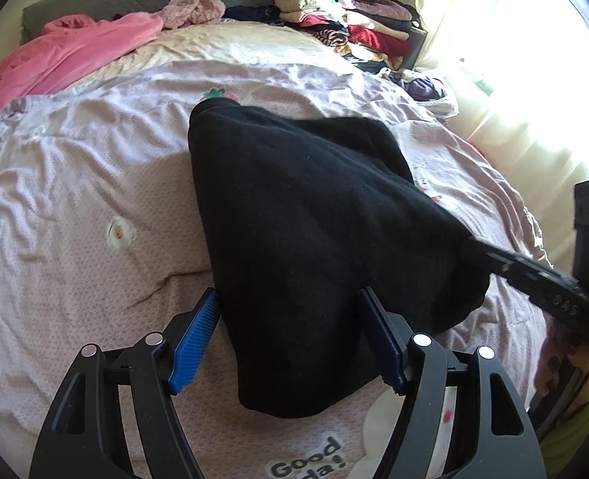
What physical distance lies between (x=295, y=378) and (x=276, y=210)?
82 mm

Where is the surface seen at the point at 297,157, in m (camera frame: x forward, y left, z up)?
(0.146, -0.002, 0.051)

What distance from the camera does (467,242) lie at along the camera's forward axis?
5.45 inches

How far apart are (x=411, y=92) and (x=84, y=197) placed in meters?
1.520

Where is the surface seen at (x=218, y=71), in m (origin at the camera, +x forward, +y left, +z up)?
(0.341, 0.135, 0.302)

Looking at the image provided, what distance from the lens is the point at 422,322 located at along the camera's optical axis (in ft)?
0.435

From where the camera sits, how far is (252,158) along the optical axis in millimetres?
139

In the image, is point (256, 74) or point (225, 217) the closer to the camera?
point (225, 217)

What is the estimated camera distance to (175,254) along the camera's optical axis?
0.159 m

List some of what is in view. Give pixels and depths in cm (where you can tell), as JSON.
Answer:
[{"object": "crumpled dusty-pink knit", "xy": [194, 8]}, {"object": "pale lilac bedspread", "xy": [91, 170], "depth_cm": 17.8}, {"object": "folded garment", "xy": [308, 233], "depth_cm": 11.9}, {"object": "dark bar", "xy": [539, 280]}, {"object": "pink plush blanket", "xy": [60, 57]}]

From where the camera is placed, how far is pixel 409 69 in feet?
4.088

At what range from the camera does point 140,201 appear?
0.575 feet

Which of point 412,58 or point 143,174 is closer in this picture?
point 143,174

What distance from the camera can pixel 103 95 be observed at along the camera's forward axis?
0.247 m

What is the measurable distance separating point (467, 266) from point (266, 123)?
0.187 m

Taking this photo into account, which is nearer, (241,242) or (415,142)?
(241,242)

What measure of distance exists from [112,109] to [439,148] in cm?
51.9

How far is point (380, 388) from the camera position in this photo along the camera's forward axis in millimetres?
132
